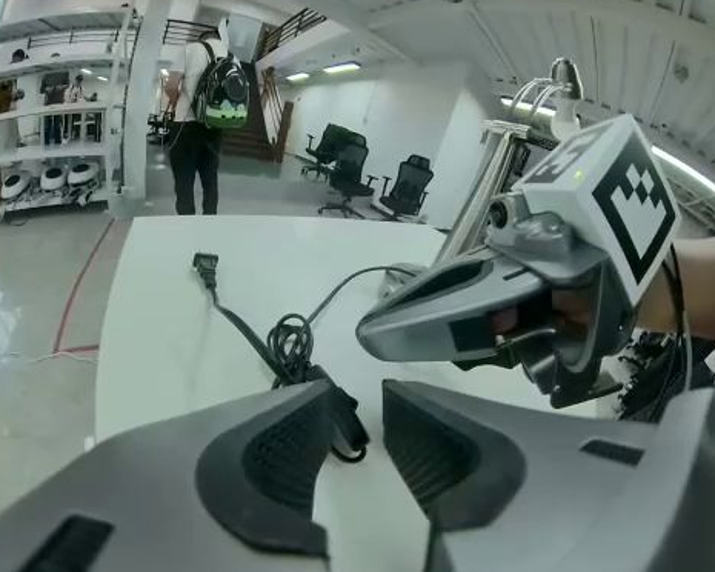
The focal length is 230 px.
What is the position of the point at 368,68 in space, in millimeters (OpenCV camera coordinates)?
(206, -4009, 3243)

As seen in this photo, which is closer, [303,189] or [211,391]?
[211,391]

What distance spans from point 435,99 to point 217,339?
12.901ft

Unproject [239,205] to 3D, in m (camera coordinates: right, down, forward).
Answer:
(-1.342, -0.902, 2.349)

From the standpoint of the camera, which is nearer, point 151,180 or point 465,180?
point 151,180

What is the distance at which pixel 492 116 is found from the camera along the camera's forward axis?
3.037 metres

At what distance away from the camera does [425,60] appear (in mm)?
2574

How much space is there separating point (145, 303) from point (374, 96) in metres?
4.648

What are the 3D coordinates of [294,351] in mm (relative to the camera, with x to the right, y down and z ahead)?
(-50, 52, 178)

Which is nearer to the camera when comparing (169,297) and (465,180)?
(169,297)

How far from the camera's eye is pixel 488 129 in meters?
0.213

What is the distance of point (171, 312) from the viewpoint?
0.610ft

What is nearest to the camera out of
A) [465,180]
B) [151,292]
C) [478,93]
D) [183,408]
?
[183,408]

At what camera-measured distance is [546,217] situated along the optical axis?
10.6cm

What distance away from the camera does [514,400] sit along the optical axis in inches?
8.52

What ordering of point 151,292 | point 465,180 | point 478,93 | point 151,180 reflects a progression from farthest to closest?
1. point 465,180
2. point 478,93
3. point 151,180
4. point 151,292

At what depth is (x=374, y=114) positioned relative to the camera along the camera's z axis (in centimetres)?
342.5

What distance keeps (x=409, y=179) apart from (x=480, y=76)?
2026 millimetres

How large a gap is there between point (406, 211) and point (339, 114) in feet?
9.201

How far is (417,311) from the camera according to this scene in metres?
0.124

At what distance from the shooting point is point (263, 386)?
6.61 inches

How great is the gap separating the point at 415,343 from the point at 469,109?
404.9 cm

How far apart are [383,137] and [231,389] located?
4.159 metres
